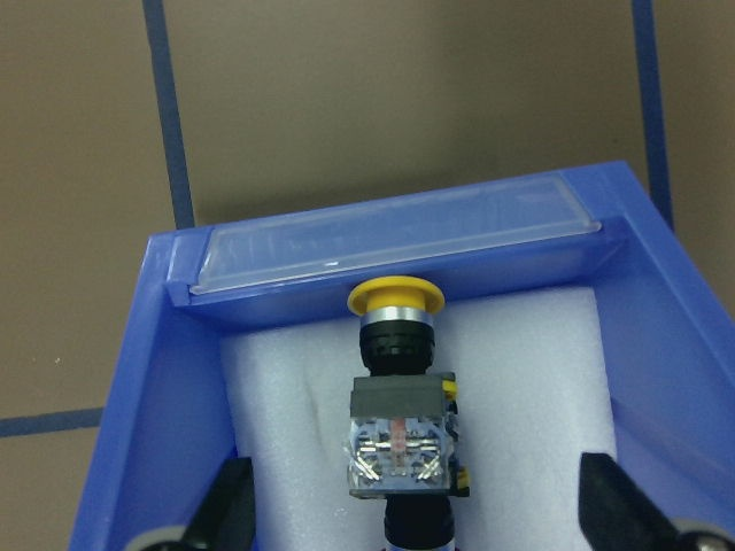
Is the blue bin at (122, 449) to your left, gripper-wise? Yep.
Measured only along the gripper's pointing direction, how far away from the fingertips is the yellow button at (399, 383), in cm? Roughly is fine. Around 4 cm.
